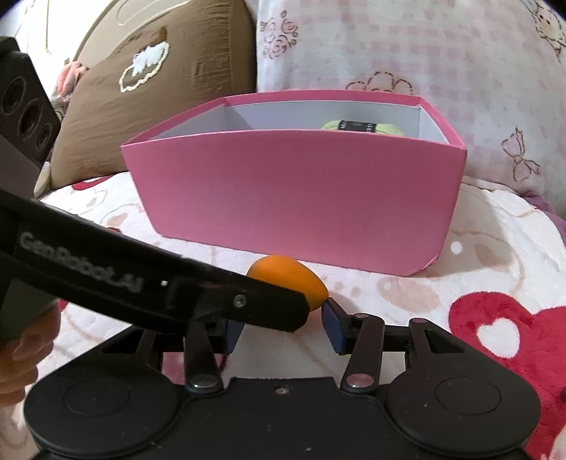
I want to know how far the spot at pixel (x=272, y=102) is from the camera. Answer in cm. about 33.0 centimetres
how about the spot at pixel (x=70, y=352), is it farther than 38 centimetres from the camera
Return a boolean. false
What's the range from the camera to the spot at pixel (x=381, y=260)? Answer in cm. about 19.1 centimetres
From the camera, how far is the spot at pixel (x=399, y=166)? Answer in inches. about 5.5 inches
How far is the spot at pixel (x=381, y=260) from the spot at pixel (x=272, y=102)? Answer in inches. about 10.6 inches
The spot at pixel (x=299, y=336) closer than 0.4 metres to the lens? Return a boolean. true
